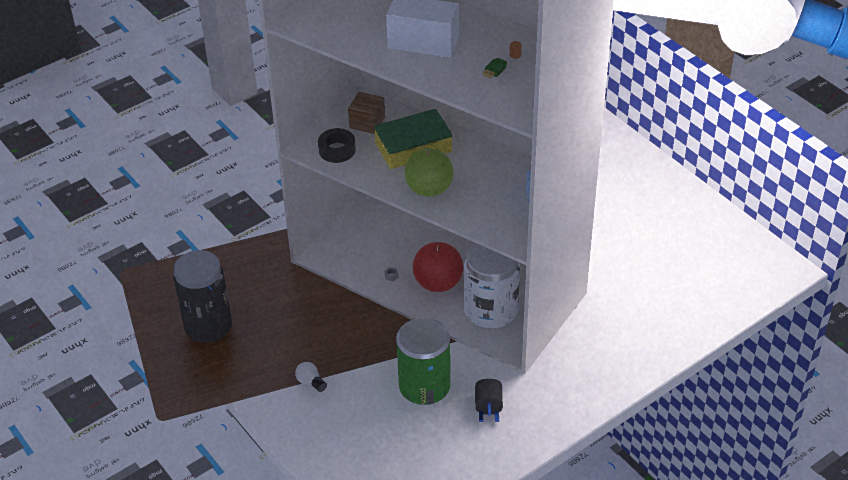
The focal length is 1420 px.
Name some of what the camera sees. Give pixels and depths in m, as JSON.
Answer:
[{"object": "sponge", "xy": [412, 136], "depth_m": 2.016}, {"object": "plug", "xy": [495, 68], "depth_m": 1.805}]

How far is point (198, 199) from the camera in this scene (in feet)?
11.584

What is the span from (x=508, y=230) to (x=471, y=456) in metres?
0.315

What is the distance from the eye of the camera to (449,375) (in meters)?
2.006

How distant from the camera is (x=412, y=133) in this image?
2021 millimetres

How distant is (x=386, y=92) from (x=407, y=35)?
11.92 inches

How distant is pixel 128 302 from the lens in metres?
2.162

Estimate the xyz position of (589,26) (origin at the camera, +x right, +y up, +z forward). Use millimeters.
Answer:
(202, 260, 1734)

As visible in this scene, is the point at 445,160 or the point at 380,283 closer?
the point at 445,160

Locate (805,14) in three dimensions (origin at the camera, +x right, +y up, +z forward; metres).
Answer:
(0.551, 0.326, 2.054)

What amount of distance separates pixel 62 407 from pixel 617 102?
4.674ft

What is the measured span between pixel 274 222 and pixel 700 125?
145.4 cm

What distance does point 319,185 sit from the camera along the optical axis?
2.184m

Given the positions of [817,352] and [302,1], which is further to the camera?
[817,352]

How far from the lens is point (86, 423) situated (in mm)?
3050

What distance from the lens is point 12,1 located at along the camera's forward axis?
12.223 ft

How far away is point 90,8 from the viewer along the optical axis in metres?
4.098

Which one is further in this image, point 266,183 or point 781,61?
point 781,61
